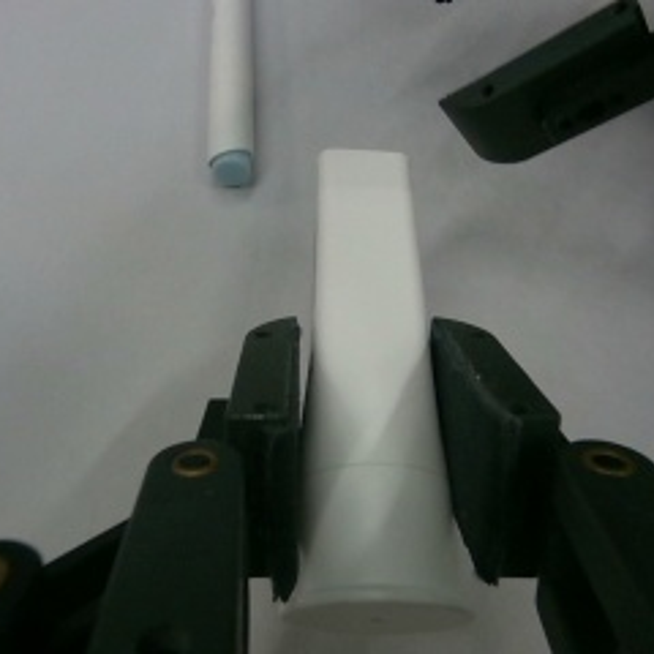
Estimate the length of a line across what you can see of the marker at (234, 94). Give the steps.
Actual size ≈ 1.3 cm
Edge pixels: (208, 94), (254, 94)
Apparent size = 254 - 208 = 46 px
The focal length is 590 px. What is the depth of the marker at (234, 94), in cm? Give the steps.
Depth = focal length × actual size / apparent size = 590 × 1.3 / 46 = 16.7 cm
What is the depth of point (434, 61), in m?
0.19
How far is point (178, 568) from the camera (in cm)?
5.2
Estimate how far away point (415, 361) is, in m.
0.08
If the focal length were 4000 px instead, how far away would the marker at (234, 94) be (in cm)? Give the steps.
Depth = focal length × actual size / apparent size = 4000 × 1.3 / 46 = 113.0 cm
